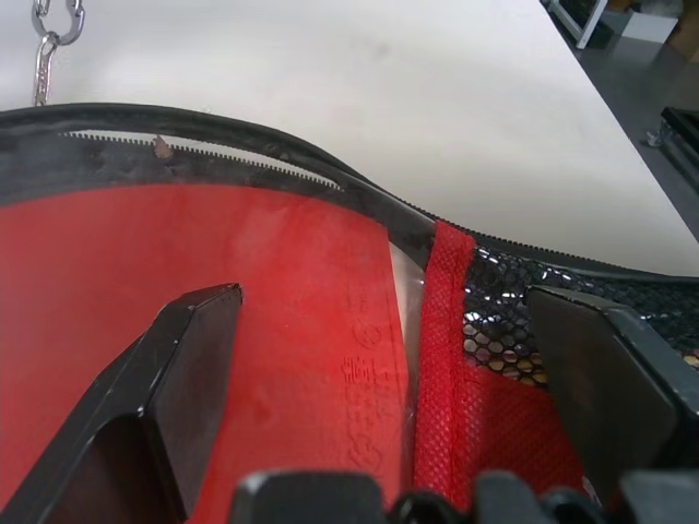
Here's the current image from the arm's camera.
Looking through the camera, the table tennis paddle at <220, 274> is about 10.9 centimetres away.
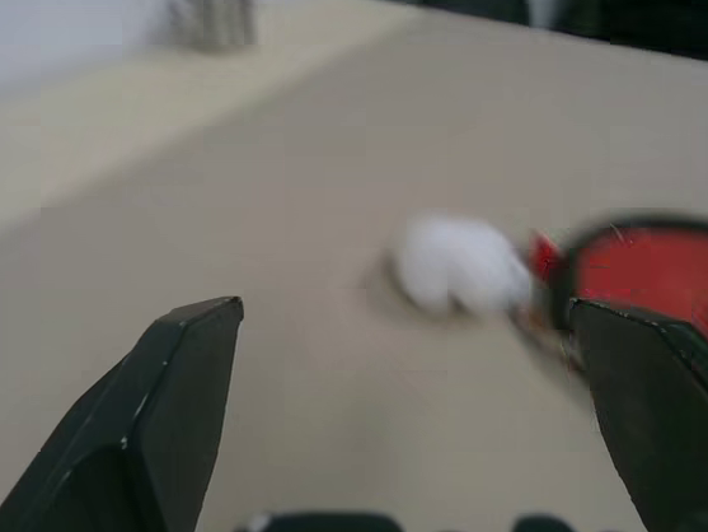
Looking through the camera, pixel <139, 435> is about 6.0 centimetres away.
